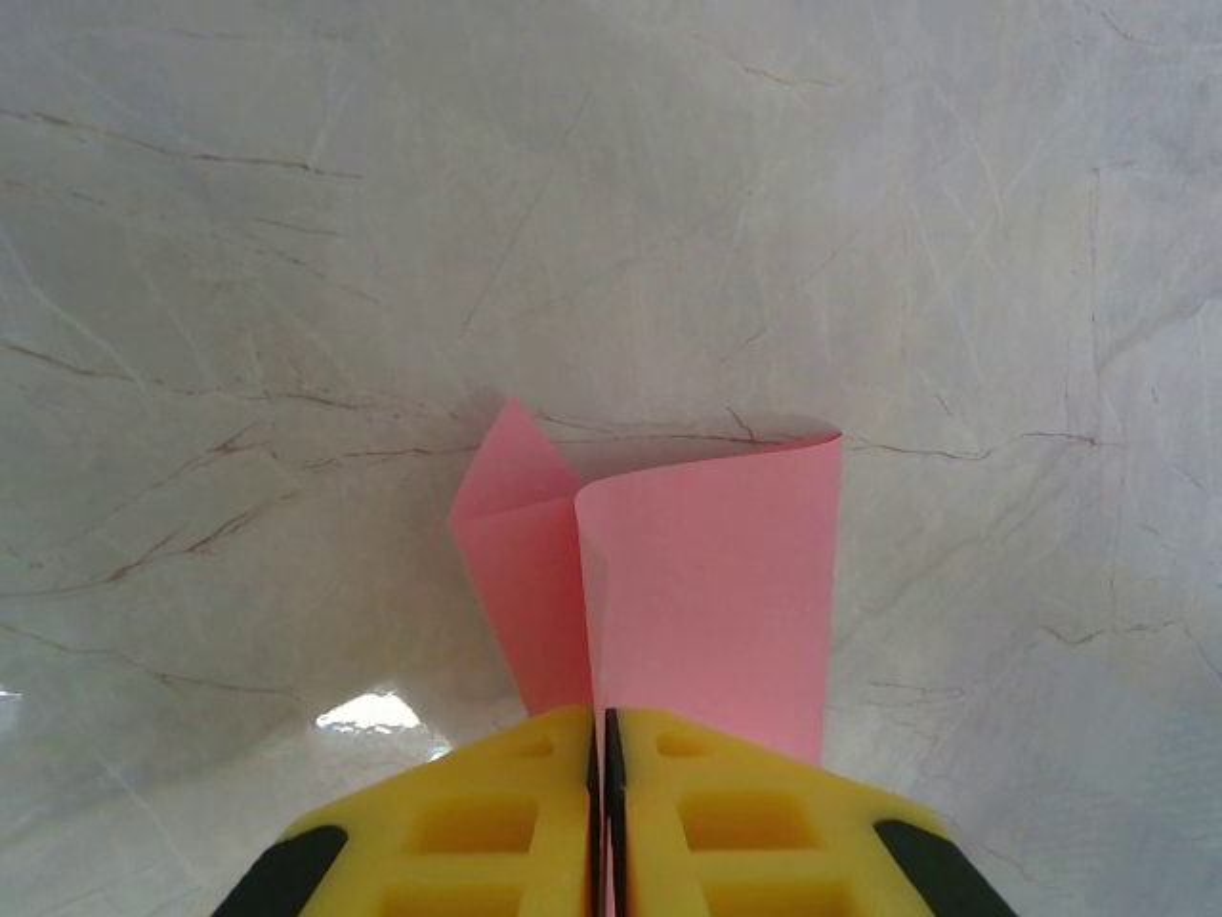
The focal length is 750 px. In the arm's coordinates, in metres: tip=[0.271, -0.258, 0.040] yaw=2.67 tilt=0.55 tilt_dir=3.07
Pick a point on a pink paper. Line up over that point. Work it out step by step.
Pink paper: at (716, 574)
Where the gripper would land: (530, 665)
Gap right in the picture ≈ 0.033 m
Gap up in the picture ≈ 0.009 m
Picture right, in the arm's axes = (cos(yaw), sin(yaw)) = (cos(2.67), sin(2.67)) = (-0.891, 0.454)
Picture up, in the arm's axes = (-sin(yaw), cos(yaw)) = (-0.454, -0.891)
Move = gap right × picture right + gap up × picture up = 0.033 × (-0.891, 0.454) + 0.009 × (-0.454, -0.891) = (-0.033, 0.007) m
Goal = tip + move = (0.271, -0.258) + (-0.033, 0.007) = (0.238, -0.251) m
Length of the move = √((-0.033)² + 0.007²) = 0.034 m
Lined up already (within 0.02 m)? 0.034 ≥ 0.02, so no
